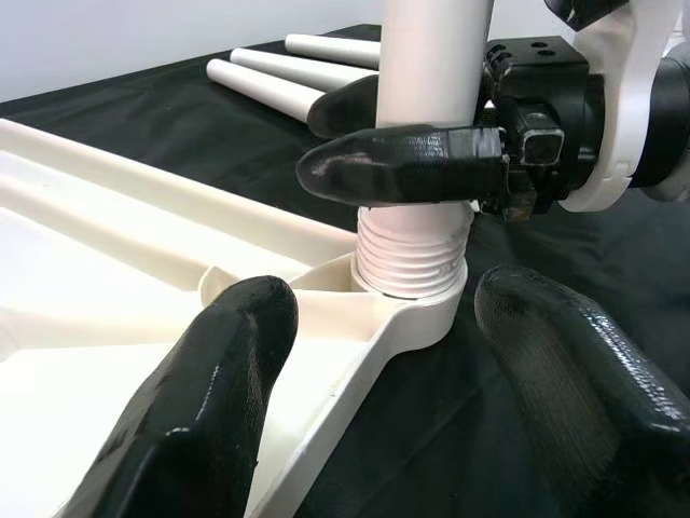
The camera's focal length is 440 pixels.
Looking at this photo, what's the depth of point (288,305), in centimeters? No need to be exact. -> 9 cm.
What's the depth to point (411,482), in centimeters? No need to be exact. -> 17 cm.
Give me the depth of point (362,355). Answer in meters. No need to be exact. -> 0.18 m.
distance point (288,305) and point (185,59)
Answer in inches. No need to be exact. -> 23 in.
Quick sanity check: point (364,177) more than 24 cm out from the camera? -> No.
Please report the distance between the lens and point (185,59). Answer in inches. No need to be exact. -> 23 in.
